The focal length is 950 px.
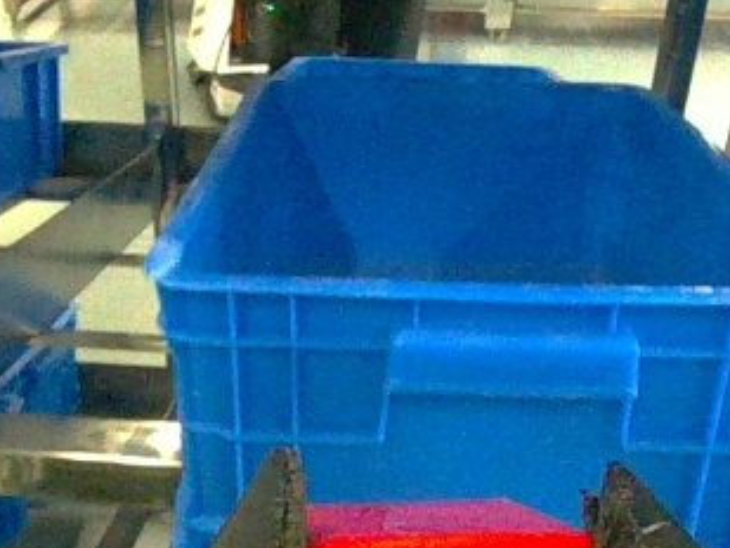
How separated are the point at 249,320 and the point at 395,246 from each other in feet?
1.450

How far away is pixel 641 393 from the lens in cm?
42.1

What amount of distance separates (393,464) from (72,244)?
1.854ft

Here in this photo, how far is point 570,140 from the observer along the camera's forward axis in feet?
2.640

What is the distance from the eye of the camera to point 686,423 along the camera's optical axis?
1.408ft

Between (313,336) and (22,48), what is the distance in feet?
2.849

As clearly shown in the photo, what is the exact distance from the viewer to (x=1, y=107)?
1.054 metres

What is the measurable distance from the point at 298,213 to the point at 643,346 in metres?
0.451

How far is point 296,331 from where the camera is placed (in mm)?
407

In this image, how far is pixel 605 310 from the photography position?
1.326 ft

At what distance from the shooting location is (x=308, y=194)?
82.2 centimetres

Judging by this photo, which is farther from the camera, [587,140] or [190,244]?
[587,140]

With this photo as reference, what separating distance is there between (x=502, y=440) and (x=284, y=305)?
11.6 centimetres

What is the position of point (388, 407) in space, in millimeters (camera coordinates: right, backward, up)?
(10, -420, -60)

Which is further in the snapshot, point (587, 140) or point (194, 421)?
point (587, 140)

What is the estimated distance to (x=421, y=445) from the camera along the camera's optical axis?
42.9cm

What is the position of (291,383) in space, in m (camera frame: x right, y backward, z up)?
(-0.033, -0.417, -0.049)

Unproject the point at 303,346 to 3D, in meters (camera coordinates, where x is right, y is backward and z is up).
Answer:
(-0.027, -0.408, -0.031)

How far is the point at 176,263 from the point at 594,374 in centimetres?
18.7

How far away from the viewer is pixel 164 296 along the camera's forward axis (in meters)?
0.411
